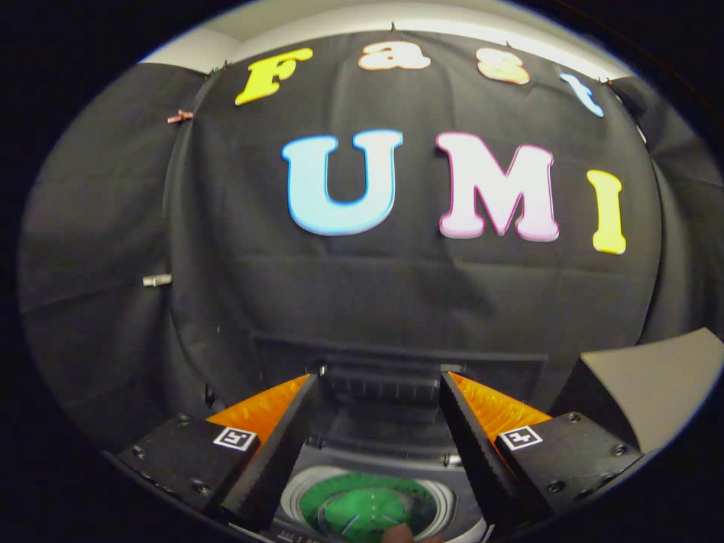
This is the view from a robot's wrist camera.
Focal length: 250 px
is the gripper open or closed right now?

it's open, with a clear gap between the two fingers.

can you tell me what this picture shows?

a wide-angle view past two black and orange gripper fingers toward a black cloth backdrop with colorful letters spelling "fast umi", with a round green object below.

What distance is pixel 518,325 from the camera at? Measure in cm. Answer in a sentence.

It's roughly 57.3 centimeters from the lens.

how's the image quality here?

it's a fisheye view with dark corners, bright enough to read but a little soft and washed out on the pale parts.

